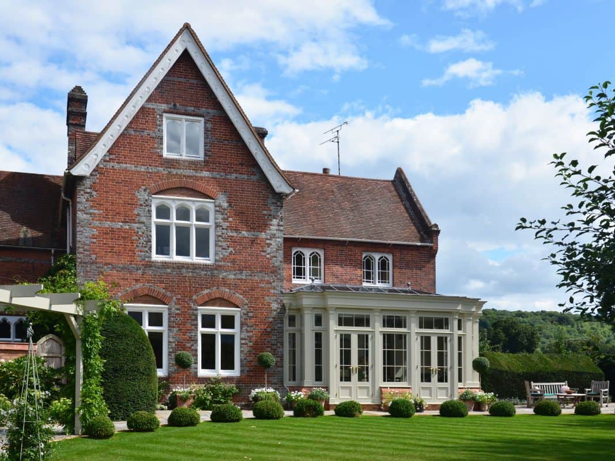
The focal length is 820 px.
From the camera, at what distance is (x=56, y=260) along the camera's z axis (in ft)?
97.2

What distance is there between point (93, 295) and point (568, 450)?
37.8 ft

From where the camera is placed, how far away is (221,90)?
1136 inches

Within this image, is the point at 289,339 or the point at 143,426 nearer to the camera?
the point at 143,426

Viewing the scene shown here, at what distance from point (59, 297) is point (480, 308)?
18699mm

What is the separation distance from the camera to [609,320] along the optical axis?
11962mm

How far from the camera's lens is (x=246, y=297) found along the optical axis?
28.8 meters

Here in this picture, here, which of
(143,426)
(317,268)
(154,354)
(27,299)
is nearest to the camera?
(27,299)

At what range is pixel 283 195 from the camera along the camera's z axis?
97.4ft

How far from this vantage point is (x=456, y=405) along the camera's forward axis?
2643 cm

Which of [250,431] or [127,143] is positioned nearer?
[250,431]

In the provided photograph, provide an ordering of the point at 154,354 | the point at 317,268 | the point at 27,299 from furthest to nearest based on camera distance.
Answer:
the point at 317,268, the point at 154,354, the point at 27,299

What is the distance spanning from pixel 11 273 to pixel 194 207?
7.09 metres

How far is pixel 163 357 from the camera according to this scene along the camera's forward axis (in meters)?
27.4

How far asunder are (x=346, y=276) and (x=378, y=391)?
563 cm

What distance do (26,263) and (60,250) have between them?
126cm

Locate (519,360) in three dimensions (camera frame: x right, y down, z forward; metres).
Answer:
(9.21, 5.65, 35.66)

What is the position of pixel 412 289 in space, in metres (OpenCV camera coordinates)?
(4.34, 2.45, 33.99)

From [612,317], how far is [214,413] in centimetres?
1336

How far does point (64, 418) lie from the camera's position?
19.3 meters

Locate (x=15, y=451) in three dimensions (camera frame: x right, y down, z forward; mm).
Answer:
(-4926, 3733, 13833)

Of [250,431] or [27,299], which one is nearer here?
[27,299]

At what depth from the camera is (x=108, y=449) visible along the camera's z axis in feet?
54.3
